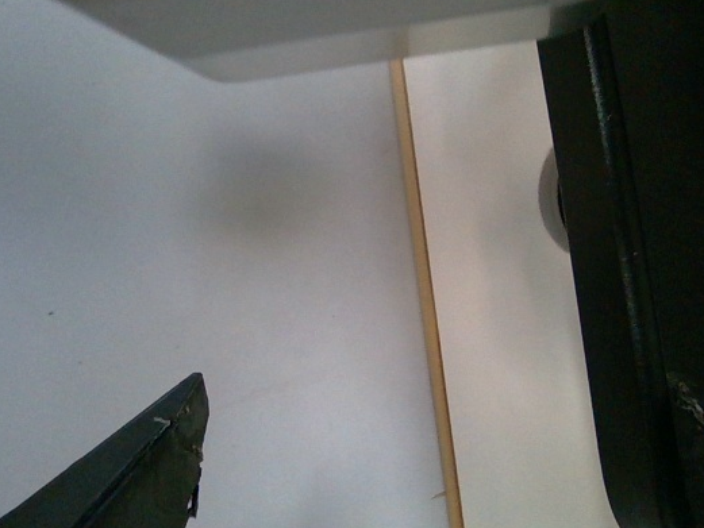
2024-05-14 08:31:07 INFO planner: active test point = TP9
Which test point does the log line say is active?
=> The log line gives TP9 as the active test point.
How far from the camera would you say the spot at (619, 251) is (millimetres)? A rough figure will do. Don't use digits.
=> Ninety-two millimetres
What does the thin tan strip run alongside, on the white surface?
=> It runs next to the long black piece on the right, with a band of white surface between them.
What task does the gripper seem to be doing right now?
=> No clear task is visible; the view just shows the gripper close to a mostly bare white surface.
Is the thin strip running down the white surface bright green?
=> No, the strip is tan, like light wood.
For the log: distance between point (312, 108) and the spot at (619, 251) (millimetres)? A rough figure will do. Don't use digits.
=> One hundred eighty-two millimetres
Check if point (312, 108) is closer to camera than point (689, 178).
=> No
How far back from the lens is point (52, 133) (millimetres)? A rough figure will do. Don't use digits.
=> Two hundred thirteen millimetres
